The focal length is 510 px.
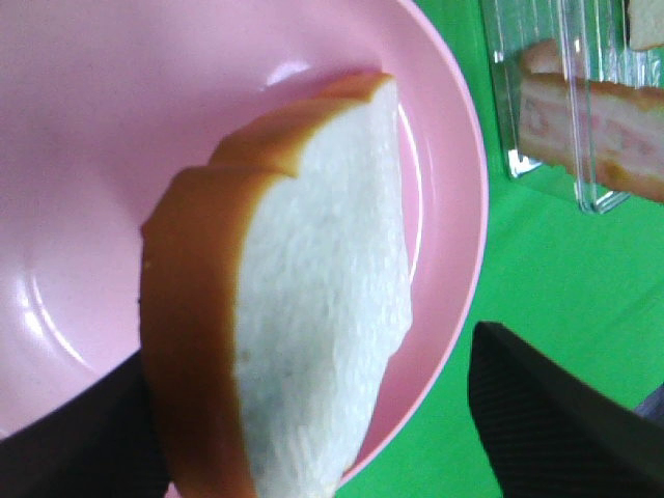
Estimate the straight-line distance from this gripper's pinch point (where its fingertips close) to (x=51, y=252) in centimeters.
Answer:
9.3

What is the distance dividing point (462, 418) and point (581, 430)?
9.02 inches

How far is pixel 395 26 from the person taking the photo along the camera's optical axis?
0.172 m

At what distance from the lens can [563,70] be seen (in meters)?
0.202

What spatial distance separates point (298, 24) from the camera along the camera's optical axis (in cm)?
16.9

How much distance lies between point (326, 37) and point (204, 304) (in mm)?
123

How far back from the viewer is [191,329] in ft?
0.264

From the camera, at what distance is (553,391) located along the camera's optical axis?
86mm

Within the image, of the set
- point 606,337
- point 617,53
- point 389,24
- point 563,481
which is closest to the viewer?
point 563,481

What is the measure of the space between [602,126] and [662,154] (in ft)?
0.088

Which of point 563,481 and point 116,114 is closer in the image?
point 563,481

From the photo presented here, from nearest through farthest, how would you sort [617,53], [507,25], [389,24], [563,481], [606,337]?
[563,481] < [389,24] < [507,25] < [617,53] < [606,337]

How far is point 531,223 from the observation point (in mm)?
279

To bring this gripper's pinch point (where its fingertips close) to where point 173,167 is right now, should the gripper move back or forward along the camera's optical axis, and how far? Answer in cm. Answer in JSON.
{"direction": "forward", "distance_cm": 4.8}

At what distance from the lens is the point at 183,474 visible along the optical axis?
0.286 ft

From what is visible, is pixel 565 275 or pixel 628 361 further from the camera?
pixel 628 361

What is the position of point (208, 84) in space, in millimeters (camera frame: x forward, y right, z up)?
(166, -39, 46)

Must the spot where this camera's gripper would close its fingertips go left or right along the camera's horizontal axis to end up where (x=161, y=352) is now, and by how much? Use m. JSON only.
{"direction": "left", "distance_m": 0.027}

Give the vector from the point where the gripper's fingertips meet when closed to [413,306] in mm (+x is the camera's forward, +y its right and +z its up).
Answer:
(106, 37, -4)

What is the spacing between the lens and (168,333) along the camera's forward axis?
8.2 cm

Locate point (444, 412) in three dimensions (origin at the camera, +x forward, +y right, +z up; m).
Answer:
(0.278, 0.062, -0.100)

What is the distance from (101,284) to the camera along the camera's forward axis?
165mm

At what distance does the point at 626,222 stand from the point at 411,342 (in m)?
0.188

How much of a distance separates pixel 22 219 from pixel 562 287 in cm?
28.0

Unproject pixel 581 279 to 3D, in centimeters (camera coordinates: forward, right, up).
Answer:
(31.5, 15.4, -3.3)

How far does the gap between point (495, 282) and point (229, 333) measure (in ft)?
0.725
